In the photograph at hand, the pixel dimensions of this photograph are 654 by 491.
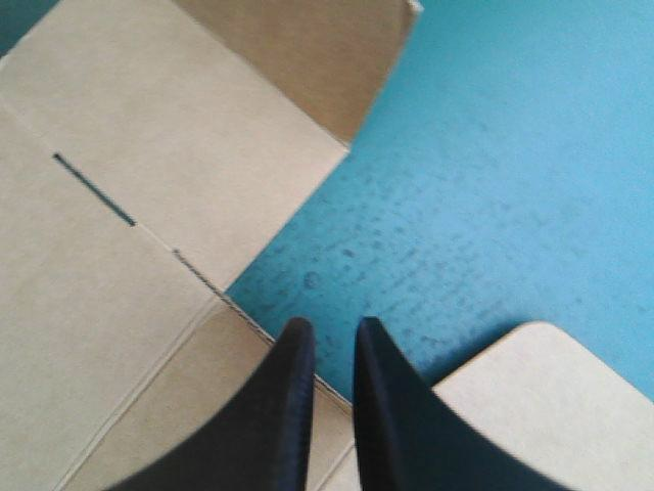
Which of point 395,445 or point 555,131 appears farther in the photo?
point 555,131

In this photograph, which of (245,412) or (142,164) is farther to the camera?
(142,164)

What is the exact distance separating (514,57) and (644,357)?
0.571ft

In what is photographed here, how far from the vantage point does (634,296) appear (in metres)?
0.268

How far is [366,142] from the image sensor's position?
0.910 feet

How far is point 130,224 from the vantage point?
26.8 centimetres

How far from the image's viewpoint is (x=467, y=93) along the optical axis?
28.2cm

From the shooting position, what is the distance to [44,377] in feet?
0.841

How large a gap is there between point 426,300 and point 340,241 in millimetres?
54

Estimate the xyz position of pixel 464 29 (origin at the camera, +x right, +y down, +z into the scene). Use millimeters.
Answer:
(78, -109, 287)

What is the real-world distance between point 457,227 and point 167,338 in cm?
16.2

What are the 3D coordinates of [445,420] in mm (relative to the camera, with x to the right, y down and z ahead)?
(18, 30, 78)

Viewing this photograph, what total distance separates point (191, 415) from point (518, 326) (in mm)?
173

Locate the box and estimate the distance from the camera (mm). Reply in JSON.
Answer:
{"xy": [103, 256], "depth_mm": 265}

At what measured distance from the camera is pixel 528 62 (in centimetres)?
28.5

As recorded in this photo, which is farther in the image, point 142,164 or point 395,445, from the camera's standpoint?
point 142,164

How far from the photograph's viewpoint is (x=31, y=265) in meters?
0.264

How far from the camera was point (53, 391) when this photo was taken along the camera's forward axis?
255 millimetres
